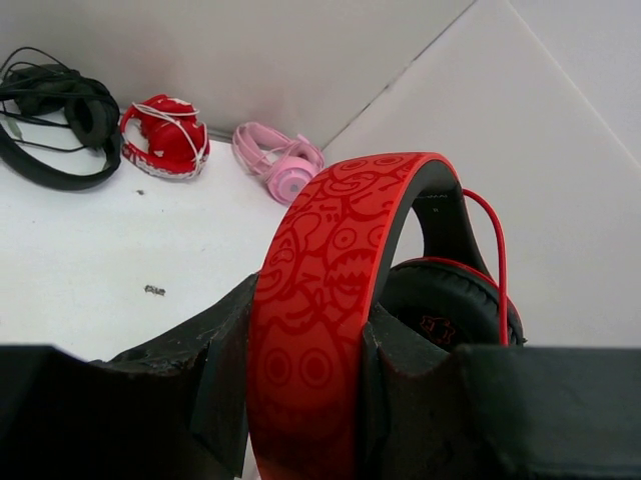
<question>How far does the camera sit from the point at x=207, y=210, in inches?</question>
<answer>I'd say 27.1 in.</answer>
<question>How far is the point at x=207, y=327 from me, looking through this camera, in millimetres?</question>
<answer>About 90 mm from the camera.</answer>
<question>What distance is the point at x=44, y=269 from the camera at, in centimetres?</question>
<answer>Its depth is about 45.5 cm.</answer>
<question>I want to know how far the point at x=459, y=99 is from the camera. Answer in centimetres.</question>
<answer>Depth: 83.0 cm.</answer>
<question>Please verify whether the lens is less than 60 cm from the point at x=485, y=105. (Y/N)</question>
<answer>N</answer>
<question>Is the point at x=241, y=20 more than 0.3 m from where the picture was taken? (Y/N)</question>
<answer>Y</answer>
